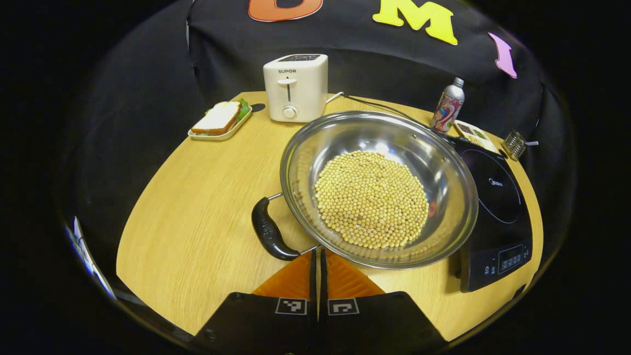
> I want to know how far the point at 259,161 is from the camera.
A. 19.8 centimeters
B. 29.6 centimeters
B. 29.6 centimeters
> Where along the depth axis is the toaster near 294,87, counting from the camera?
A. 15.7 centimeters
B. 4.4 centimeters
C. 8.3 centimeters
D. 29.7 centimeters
D. 29.7 centimeters
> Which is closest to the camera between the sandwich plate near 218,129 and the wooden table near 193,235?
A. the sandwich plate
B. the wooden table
B. the wooden table
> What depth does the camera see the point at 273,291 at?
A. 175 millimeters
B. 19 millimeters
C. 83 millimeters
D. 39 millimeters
C. 83 millimeters
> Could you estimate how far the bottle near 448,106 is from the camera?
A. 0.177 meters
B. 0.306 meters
B. 0.306 meters
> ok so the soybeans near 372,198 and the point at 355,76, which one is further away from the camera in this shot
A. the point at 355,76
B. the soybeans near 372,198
A. the point at 355,76
